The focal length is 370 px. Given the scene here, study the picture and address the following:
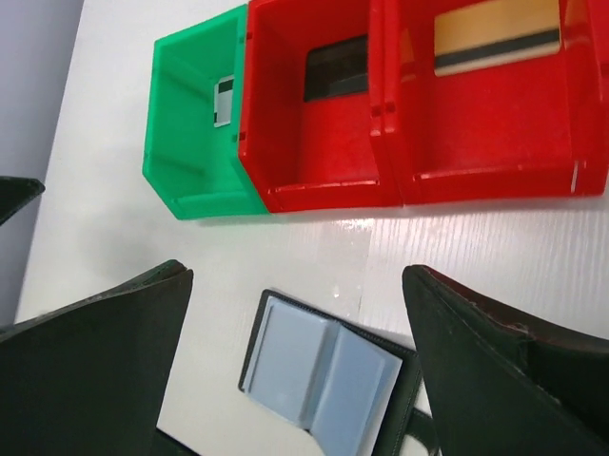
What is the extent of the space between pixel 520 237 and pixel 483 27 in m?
0.16

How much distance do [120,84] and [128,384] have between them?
0.56 metres

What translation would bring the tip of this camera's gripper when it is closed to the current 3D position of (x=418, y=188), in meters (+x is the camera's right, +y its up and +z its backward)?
(0.084, 0.044, -0.114)

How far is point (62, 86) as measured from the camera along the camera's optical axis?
67.0 centimetres

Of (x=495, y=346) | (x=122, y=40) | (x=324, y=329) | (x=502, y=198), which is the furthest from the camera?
(x=122, y=40)

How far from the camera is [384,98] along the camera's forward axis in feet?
0.79

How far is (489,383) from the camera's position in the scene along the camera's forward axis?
0.08m

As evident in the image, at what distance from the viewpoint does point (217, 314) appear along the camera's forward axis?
390 millimetres

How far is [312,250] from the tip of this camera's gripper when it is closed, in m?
0.20

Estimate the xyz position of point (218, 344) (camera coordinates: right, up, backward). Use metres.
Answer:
(-0.087, -0.123, -0.385)

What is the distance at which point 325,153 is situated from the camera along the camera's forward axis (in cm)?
34.6

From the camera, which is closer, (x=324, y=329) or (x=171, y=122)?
(x=324, y=329)

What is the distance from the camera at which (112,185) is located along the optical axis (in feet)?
1.70

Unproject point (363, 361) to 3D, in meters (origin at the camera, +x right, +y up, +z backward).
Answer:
(0.048, -0.107, -0.291)

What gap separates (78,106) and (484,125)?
606 mm

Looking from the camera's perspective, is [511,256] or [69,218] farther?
[69,218]

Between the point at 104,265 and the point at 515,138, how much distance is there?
1.632 feet

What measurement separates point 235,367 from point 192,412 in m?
0.08

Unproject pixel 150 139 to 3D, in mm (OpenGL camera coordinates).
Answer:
(-148, 84, -365)

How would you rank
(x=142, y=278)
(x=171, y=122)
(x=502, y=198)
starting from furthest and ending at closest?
(x=171, y=122), (x=502, y=198), (x=142, y=278)

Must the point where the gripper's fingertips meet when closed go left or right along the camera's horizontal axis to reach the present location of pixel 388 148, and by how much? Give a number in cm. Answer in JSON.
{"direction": "right", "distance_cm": 5.9}

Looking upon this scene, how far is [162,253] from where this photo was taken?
446 mm

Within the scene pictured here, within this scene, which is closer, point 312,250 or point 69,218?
point 312,250

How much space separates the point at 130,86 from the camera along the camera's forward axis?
1.736 feet

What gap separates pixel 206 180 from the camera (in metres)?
0.42

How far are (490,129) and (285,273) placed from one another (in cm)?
21.0

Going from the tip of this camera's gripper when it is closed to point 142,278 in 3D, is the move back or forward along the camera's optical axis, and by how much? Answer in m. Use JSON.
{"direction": "back", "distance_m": 0.030}
